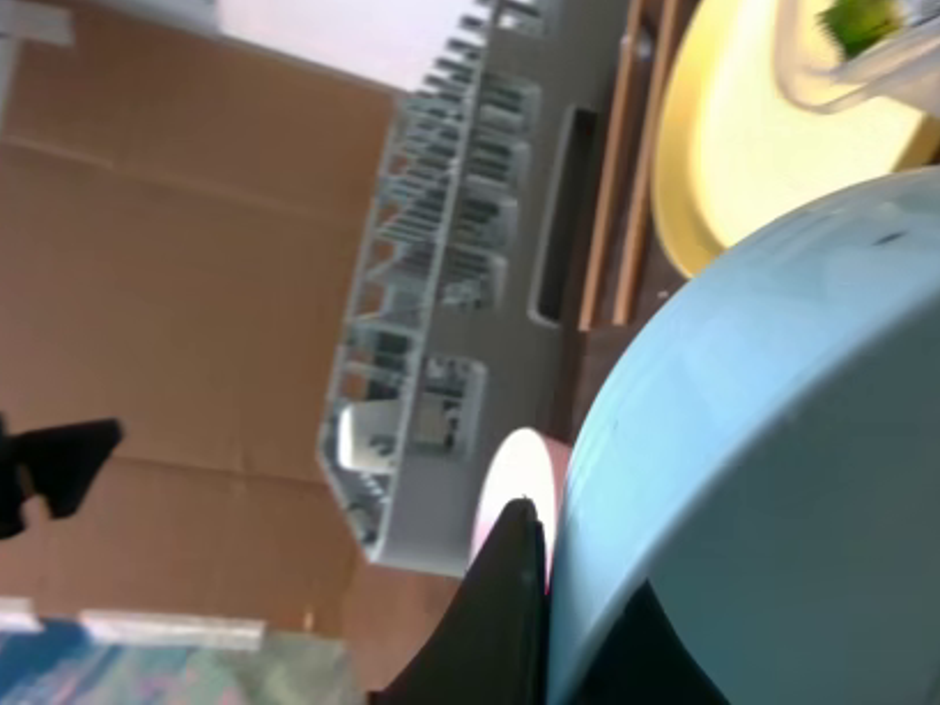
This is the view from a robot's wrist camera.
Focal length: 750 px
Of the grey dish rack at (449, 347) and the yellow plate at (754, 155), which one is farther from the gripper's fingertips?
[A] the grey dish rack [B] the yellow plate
A
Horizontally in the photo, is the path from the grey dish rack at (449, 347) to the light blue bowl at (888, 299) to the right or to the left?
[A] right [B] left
A
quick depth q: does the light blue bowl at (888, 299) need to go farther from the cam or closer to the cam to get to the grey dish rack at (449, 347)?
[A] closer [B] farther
B
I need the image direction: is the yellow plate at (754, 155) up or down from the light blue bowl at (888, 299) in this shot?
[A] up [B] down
A
